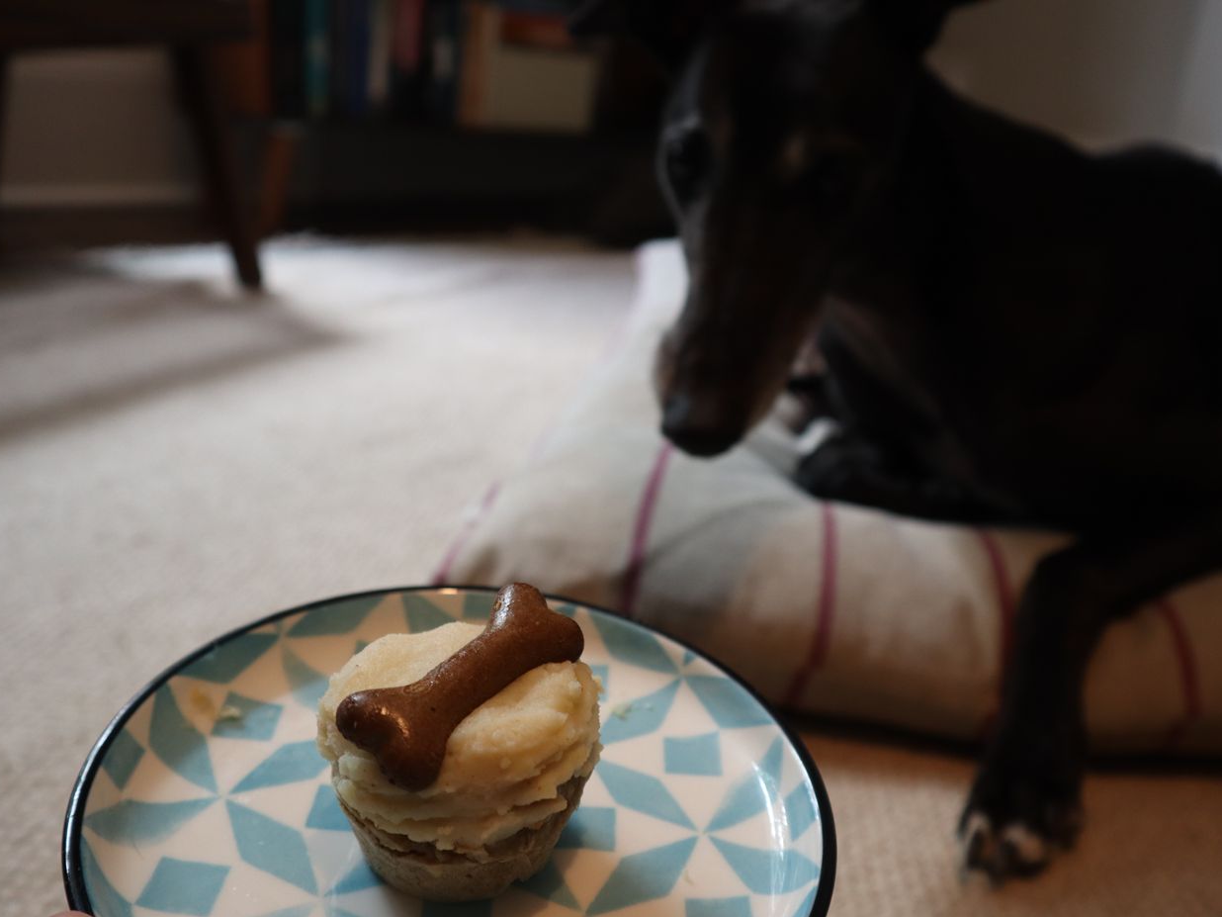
Input: Work out how far the cupcake at (463, 748) is from the bone-shaped dog biscuit at (457, 686).
Output: 1.2 centimetres
Input: Work out how far the cupcake base at (462, 870) is from point (283, 805).
Output: 4.6 centimetres
Input: Work out how far point (393, 609) is from point (702, 674).
Output: 7.5 centimetres
Input: The bone-shaped dog biscuit is how far from the camera?
Output: 24.6 centimetres
Input: Which is closest to the camera between point (1189, 912) and the cupcake?
Output: The cupcake
Input: Tell me if the cupcake base is beyond 18 centimetres from the camera.
Output: Yes
Input: How much distance separates the camera from point (283, 805)?
Output: 27.0 centimetres
